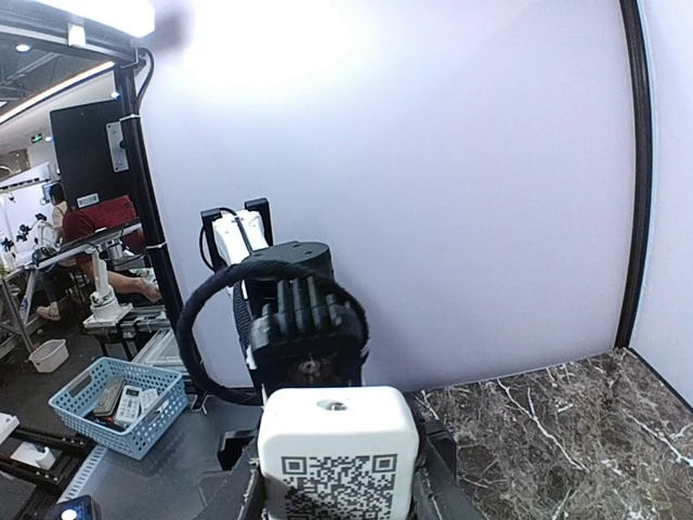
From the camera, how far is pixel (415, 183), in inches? ~25.1 in.
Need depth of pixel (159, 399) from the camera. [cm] ~64.6 cm.
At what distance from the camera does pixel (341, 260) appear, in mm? ~685 mm.
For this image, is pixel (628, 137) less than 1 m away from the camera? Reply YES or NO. YES.
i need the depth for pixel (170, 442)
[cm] ~63.0 cm.
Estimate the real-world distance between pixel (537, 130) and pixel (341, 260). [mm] ~450 mm.
